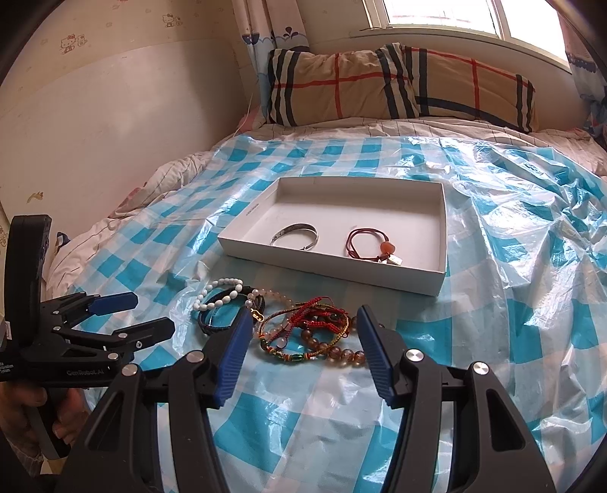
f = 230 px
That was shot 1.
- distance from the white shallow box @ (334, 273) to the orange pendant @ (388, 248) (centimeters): 6.8
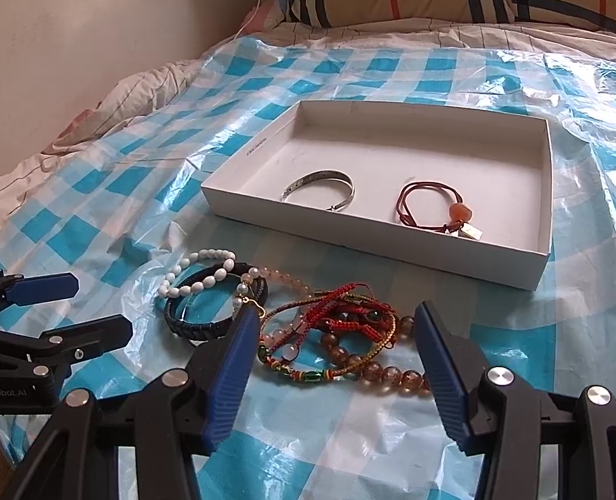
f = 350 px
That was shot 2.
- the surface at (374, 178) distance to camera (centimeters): 30.2
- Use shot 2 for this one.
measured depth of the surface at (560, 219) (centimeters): 20.8
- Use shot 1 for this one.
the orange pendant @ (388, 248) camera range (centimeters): 25.0
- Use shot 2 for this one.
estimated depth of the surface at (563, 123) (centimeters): 26.6
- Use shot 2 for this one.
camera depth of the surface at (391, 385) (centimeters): 17.3
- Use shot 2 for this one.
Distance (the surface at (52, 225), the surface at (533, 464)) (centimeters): 49.9
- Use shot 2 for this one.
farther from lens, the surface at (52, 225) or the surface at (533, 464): surface at (52, 225)
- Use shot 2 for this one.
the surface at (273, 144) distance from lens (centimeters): 37.4
